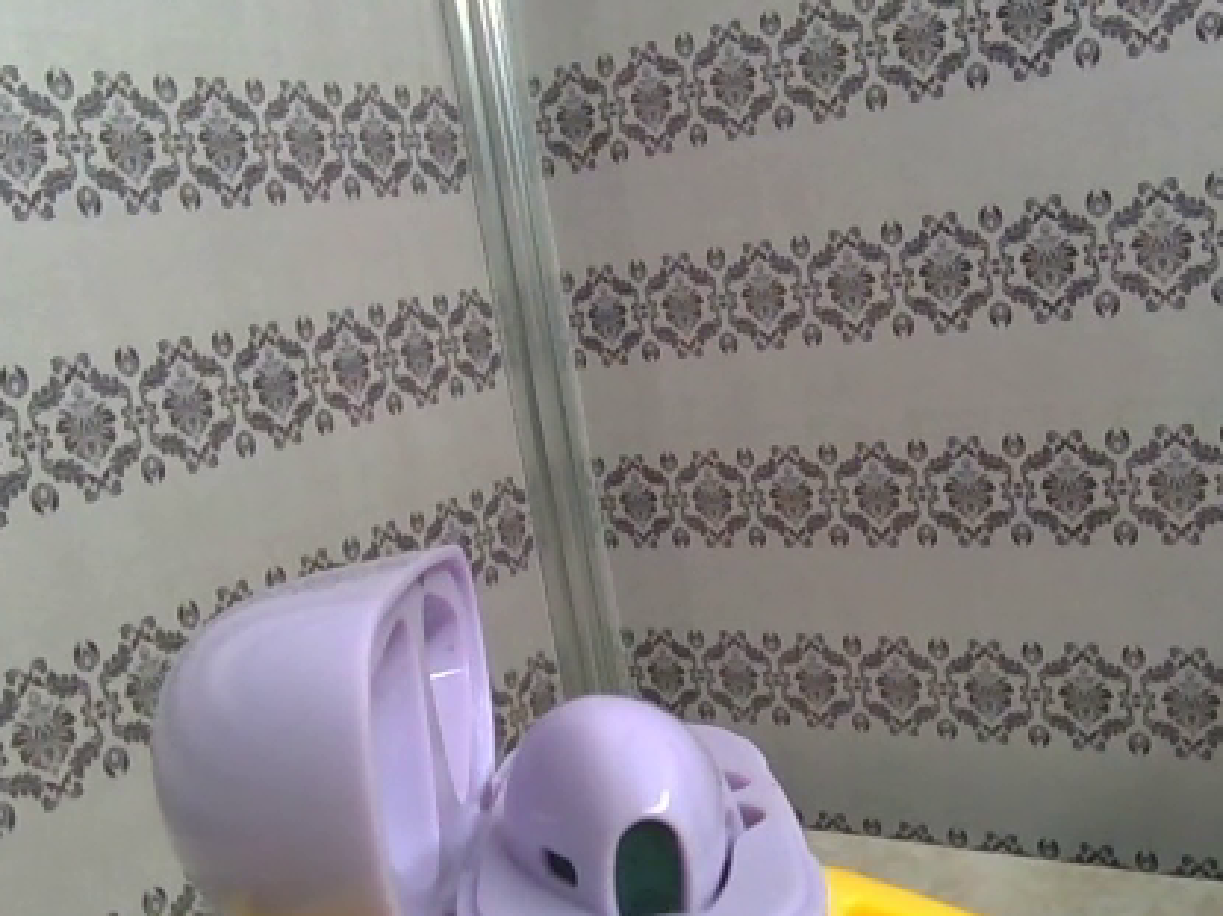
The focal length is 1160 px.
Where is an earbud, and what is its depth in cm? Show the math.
Pixel: (617, 814)
Endpoints: (506, 768), (729, 846)
Apparent span = √((729 - 506)² + (846 - 768)²) = 236 px
Physical span ≈ 1.3 cm
Distance from the camera = focal length × physical span / apparent span = 1160 × 1.3 / 236 = 6.4 cm
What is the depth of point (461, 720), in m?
0.078
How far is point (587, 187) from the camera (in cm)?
79.0
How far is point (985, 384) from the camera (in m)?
0.688
